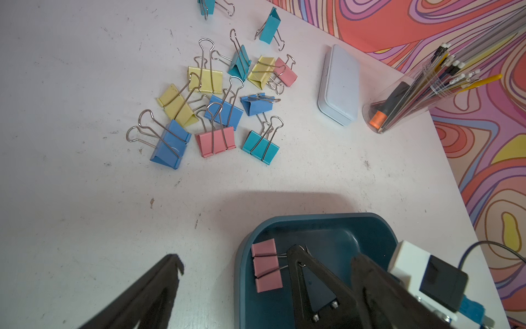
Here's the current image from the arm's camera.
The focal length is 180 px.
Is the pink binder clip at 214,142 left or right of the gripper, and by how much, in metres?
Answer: 0.069 to the left
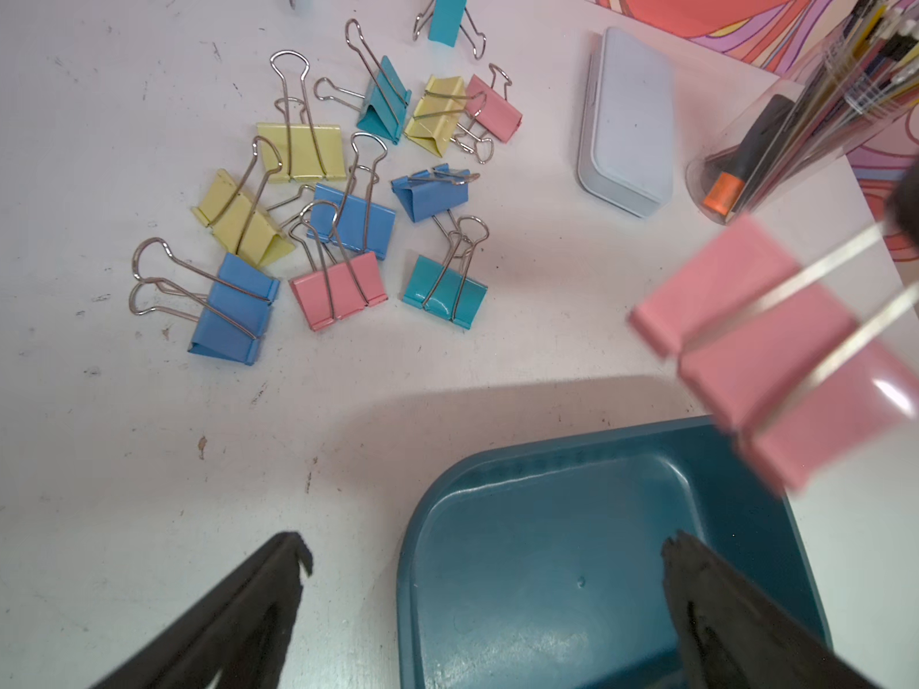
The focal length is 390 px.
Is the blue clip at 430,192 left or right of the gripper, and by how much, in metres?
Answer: 0.035 to the left
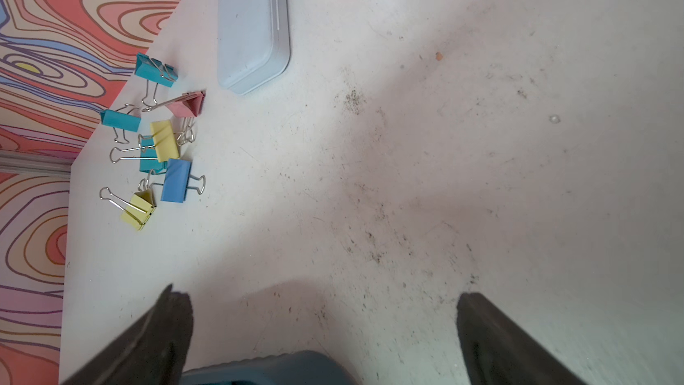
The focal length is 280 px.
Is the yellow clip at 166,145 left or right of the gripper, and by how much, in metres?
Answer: 0.225 to the left
